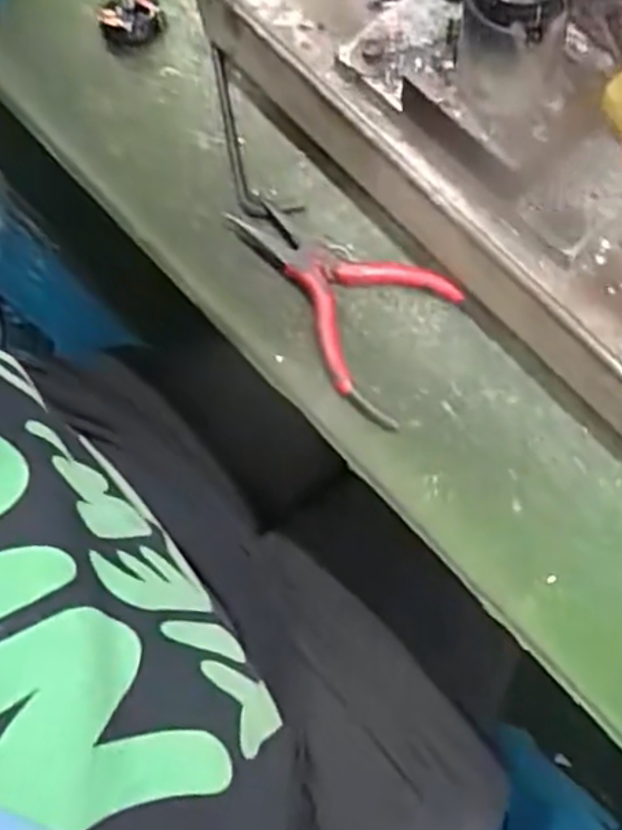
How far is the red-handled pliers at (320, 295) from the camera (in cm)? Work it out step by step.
Edges: (264, 205), (459, 306)
True size across the line of sight ≈ 9.8 cm
Size in the image = √((459 - 264)² + (306 - 205)²) = 220 px
Focal length ≈ 810 px
Distance from the camera = focal length × true size / size in the image = 810 × 9.8 / 220 = 36.1 cm
